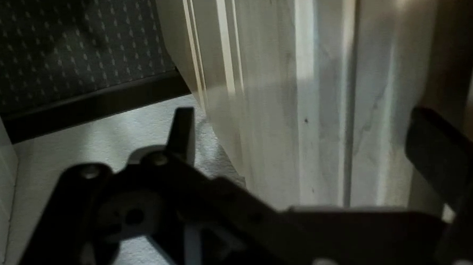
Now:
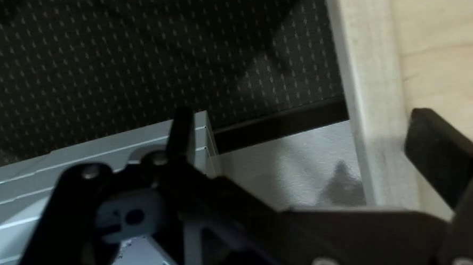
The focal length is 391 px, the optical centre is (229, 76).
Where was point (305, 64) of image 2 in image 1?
[123, 41]
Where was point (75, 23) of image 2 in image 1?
out of view
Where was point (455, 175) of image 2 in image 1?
on the gripper
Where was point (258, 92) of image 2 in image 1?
[71, 70]
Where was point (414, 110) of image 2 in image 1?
on the gripper
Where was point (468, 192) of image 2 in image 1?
on the gripper
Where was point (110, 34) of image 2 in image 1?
out of view
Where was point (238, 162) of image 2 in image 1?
[41, 149]
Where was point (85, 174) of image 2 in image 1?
on the gripper
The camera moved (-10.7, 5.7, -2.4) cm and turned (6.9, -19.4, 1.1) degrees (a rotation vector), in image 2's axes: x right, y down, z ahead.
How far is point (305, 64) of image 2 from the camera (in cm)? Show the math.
Same point in image 1: (123, 41)
Lens distortion: small
With the camera's turn undone = (123, 41) rotated by (-6.9, 19.4, -1.1) degrees = (258, 90)
Shift in x = 258 - 305 = -47 px
Pixels from centre = 258 - 229 = 29 px
Depth = (focal length × move right - pixels from centre × move ahead) / shift = (391 × (-10.7) - 29 × (-2.4)) / (-47) = (-4183.7 - (-69.6)) / (-47) = -4114.1 / (-47) = 87.5 cm
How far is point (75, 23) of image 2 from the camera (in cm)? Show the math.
Same point in image 1: out of view, so can't triangulate
Estimated depth ≈ 83.7 cm
